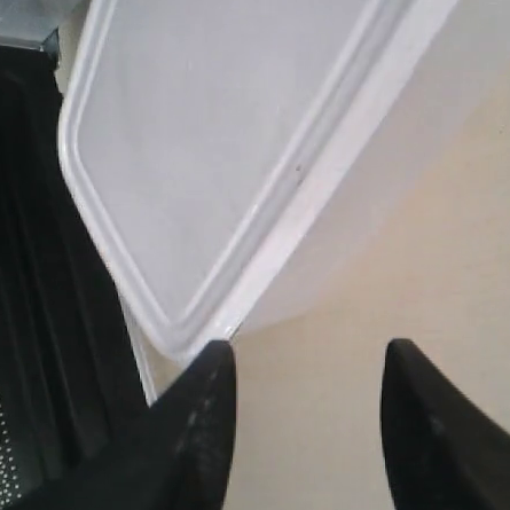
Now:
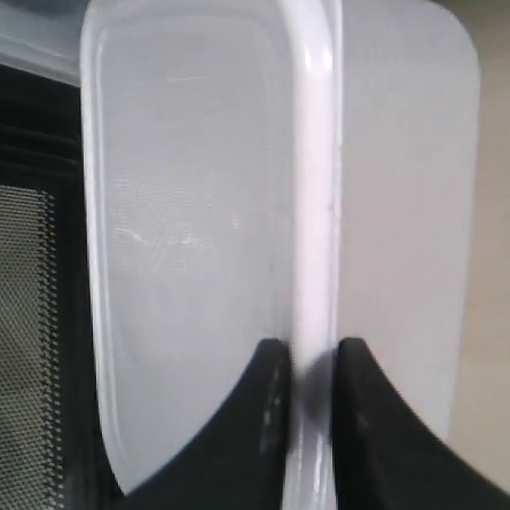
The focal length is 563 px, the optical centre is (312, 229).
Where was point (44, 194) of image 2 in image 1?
out of view
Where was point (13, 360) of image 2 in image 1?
out of view
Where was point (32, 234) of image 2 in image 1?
out of view
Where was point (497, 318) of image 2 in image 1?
[366, 173]
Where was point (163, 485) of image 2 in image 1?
on the gripper
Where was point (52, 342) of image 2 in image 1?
out of view
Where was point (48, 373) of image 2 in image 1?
out of view
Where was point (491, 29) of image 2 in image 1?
out of view
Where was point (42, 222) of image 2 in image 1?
out of view
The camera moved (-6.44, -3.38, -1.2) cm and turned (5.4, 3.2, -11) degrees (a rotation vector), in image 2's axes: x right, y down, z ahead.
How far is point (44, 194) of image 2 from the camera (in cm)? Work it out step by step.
Match in image 1: out of view, so can't triangulate
Depth by eye ≈ 31.1 cm
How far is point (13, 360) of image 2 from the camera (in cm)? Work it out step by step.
Match in image 1: out of view, so can't triangulate
Depth by eye ≈ 27.5 cm
